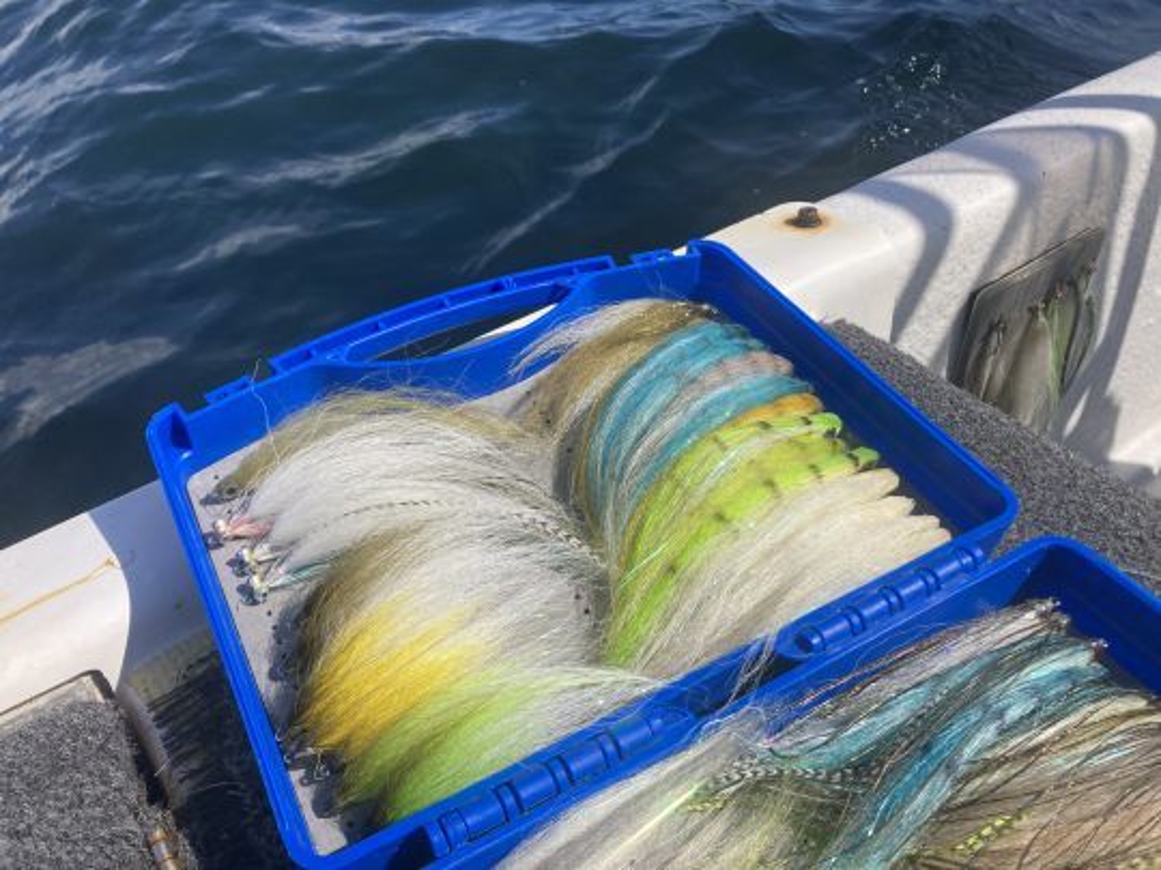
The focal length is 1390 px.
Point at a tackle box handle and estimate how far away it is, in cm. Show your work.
Position in the image: (450, 316)
Edges: (274, 368), (613, 265)
Apparent span = sqrt((613 - 274)^2 + (368 - 265)^2) = 354 px
Real span: about 17.4 cm
Depth = focal length * real span / apparent span = 1390 * 17.4 / 354 = 68.3 cm
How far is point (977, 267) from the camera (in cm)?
83.5
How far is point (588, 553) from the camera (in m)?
0.591
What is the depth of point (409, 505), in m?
0.593
